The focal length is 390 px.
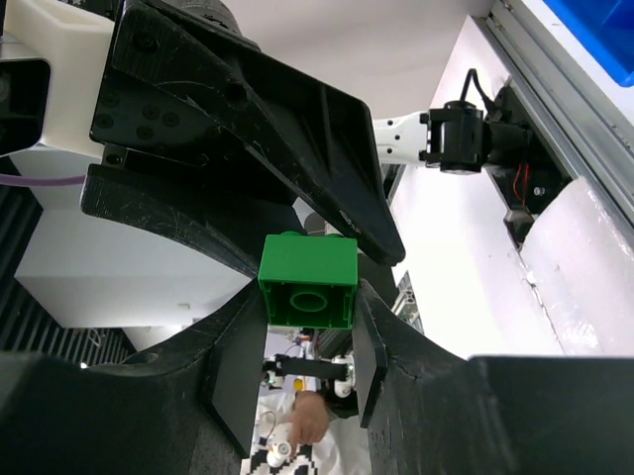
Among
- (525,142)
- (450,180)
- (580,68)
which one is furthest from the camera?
(450,180)

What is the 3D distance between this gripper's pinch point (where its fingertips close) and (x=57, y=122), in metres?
0.120

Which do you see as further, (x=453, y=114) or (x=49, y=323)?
(x=49, y=323)

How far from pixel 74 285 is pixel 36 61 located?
307.0 centimetres

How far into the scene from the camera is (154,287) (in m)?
2.824

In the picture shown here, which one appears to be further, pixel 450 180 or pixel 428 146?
pixel 450 180

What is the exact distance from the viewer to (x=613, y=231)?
0.392 metres

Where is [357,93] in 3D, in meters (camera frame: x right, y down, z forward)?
(0.063, -0.285, 0.781)

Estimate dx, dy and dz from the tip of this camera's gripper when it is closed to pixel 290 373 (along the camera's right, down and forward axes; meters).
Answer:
(-0.100, 0.402, 1.027)

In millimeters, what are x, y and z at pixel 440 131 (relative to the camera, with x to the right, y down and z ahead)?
(143, -129, 482)

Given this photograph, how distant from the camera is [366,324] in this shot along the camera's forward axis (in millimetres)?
97

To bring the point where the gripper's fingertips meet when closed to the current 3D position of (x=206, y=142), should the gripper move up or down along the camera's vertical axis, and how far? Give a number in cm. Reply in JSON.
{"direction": "up", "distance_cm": 5.9}

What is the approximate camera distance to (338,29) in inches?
26.63

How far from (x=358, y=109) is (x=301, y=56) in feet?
1.995

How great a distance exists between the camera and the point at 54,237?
2.777m

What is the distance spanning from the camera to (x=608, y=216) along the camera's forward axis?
1.307 ft

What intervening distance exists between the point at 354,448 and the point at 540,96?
34.60 inches

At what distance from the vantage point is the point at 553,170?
0.475 m

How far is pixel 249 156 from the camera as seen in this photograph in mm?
180

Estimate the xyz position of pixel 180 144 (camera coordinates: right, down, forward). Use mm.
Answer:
(-62, -39, 167)

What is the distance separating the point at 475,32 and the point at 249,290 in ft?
2.291

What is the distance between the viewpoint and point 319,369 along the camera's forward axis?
1.133m

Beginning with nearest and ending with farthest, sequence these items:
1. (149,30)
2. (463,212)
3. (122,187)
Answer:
(149,30) → (122,187) → (463,212)

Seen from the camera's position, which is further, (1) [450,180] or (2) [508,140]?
(1) [450,180]

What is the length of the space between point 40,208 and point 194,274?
127.1 cm

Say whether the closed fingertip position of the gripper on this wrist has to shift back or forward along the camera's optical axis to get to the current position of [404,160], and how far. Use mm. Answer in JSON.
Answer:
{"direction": "forward", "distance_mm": 353}

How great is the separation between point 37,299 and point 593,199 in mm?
3381
